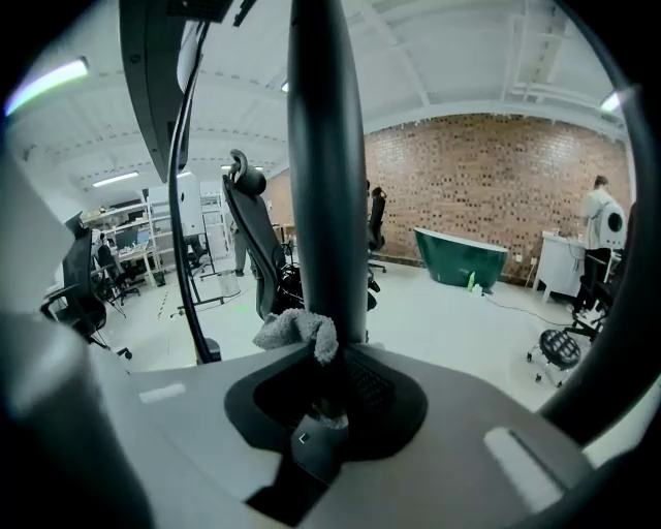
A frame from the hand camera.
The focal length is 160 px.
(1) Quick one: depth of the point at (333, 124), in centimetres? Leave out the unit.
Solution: 6.5
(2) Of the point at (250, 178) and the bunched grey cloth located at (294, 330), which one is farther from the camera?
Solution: point at (250, 178)
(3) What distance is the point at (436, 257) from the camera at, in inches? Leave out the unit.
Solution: 71.2
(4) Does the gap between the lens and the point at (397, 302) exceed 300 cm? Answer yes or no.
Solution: No.
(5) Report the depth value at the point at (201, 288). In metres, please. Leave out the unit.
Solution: 1.981
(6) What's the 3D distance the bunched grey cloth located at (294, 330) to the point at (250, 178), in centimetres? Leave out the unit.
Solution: 76.6
